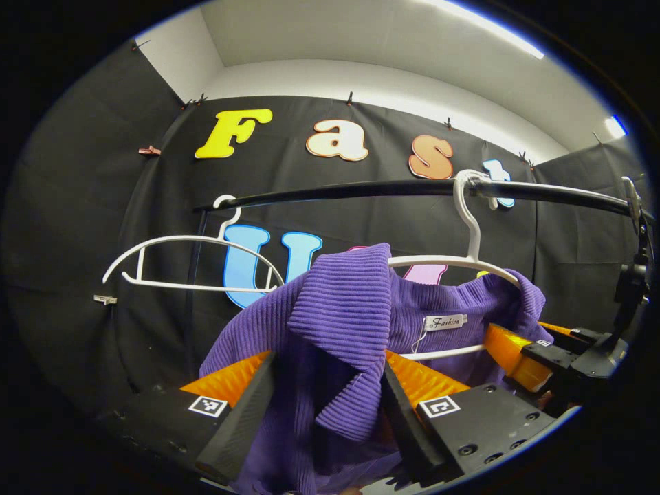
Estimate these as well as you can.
<question>Please verify whether the lens is less than 0.1m from the black rail at (410,187).
(A) No (B) Yes</question>
<answer>A</answer>
<question>Please verify whether the lens is less than 0.51m from pixel (155,291).
(A) No (B) Yes</question>
<answer>A</answer>
<question>Please verify whether the lens is less than 0.4m from pixel (368,175).
(A) No (B) Yes</question>
<answer>A</answer>
<question>Please verify whether the lens is less than 1.2m from pixel (268,208).
(A) No (B) Yes</question>
<answer>B</answer>
<question>Please verify whether the lens is less than 0.4m from pixel (433,280).
(A) Yes (B) No</question>
<answer>B</answer>
<question>Please verify whether the lens is less than 0.3m from pixel (249,299).
(A) Yes (B) No</question>
<answer>B</answer>
